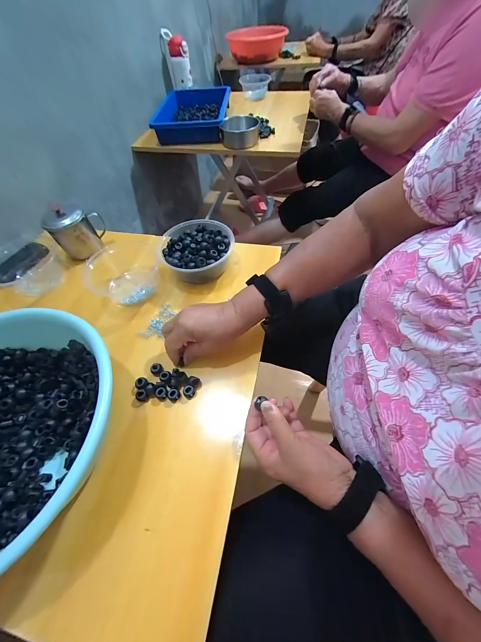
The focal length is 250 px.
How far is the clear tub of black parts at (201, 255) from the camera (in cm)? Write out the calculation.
Edges: (160, 251), (232, 251)
Physical size ≈ 14.1 cm
Size in pixels = 232 − 160 = 72 px
Depth = focal length × physical size ÷ size in pixels = 250 × 14.1 ÷ 72 = 49.0 cm
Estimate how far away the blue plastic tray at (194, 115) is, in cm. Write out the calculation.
Edges: (152, 116), (225, 116)
Physical size ≈ 26.4 cm
Size in pixels = 225 − 152 = 73 px
Depth = focal length × physical size ÷ size in pixels = 250 × 26.4 ÷ 73 = 90.4 cm
